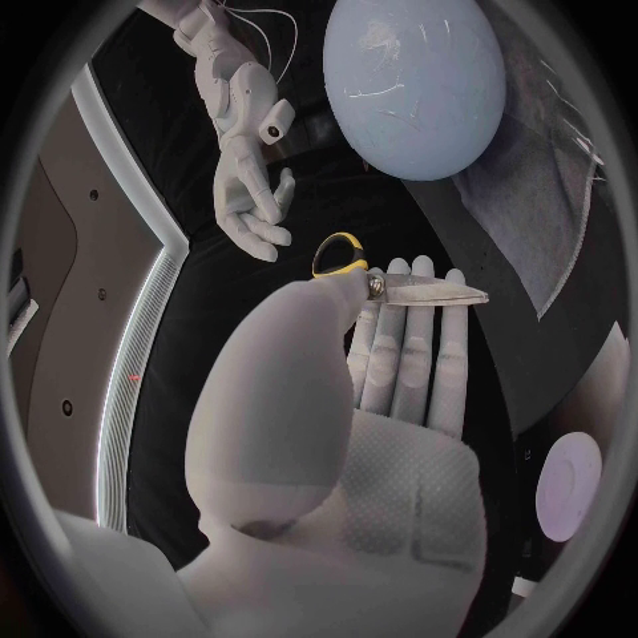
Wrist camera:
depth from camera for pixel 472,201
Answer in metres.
0.178
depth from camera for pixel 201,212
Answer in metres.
1.133
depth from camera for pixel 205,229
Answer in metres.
1.252
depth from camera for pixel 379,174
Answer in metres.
0.976
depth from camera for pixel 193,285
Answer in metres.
1.063
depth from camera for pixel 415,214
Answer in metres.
0.779
